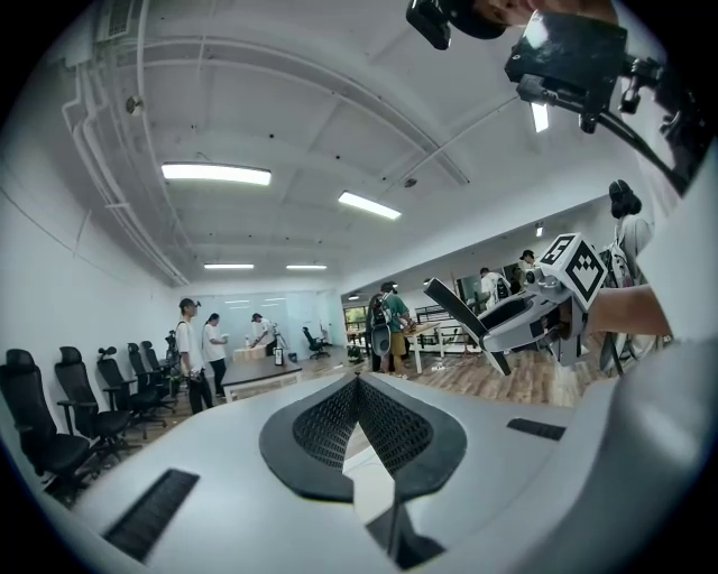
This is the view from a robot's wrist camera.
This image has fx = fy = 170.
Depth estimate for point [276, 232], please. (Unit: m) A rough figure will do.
4.18 m
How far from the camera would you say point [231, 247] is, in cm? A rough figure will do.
397 cm
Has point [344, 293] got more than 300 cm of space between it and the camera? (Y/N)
Y
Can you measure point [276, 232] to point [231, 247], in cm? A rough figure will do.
135 cm
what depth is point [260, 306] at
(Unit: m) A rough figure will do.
4.87 m
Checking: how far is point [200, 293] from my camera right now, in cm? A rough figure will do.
390 cm
